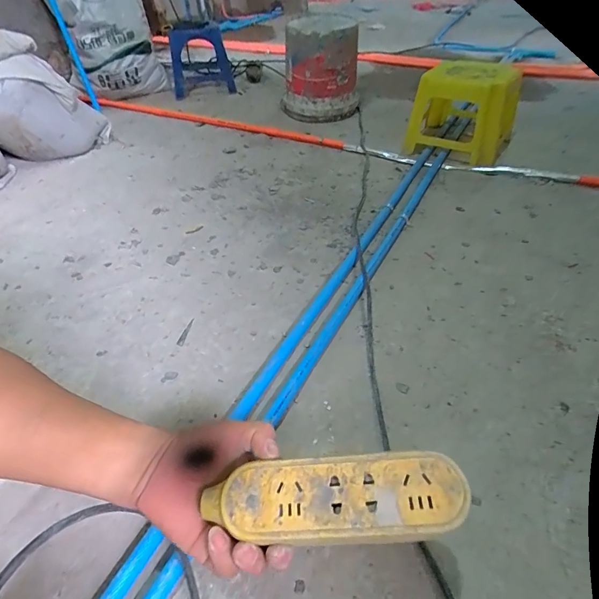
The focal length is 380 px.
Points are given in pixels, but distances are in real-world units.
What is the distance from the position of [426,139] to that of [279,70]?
2.550 feet

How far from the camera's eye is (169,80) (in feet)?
5.013

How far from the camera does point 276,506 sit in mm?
270

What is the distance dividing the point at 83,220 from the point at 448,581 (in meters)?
0.989

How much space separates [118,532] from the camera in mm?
450

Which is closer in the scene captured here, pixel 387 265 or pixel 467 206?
pixel 387 265

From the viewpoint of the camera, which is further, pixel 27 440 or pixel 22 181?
pixel 22 181

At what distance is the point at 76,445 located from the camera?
0.284 metres

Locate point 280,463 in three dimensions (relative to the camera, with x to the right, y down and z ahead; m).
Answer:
(-0.014, 0.123, 0.284)

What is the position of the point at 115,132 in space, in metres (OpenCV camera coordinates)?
(-0.606, -0.550, 1.251)

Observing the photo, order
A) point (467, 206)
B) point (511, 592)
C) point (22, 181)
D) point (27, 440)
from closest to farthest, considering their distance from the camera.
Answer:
point (27, 440)
point (511, 592)
point (467, 206)
point (22, 181)

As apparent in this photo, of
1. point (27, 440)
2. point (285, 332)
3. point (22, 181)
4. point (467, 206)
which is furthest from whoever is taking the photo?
point (22, 181)

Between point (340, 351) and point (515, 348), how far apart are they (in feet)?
0.924

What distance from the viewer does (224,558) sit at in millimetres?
269

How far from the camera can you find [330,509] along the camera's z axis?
0.266m

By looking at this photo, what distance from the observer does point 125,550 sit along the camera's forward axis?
0.433m

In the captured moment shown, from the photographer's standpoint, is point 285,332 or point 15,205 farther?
point 15,205

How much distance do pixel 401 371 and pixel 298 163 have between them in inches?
29.29

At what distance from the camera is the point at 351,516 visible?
0.260 metres

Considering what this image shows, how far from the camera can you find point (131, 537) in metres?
0.451

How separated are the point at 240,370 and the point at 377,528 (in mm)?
375

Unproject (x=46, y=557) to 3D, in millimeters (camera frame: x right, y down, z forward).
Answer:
(-279, 285, 420)

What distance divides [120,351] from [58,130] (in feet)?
2.735
